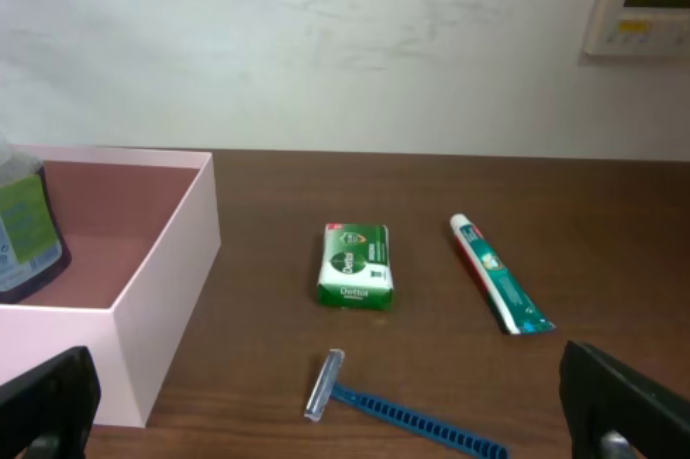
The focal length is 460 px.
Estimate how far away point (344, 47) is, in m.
0.560
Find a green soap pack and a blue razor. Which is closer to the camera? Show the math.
Green soap pack: pixel (354, 278), depth ~ 34.6 cm
Blue razor: pixel (394, 414), depth ~ 26.9 cm
Depths: 26.9 < 34.6
Closer: blue razor
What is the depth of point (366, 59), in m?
0.568
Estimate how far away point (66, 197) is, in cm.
40.7
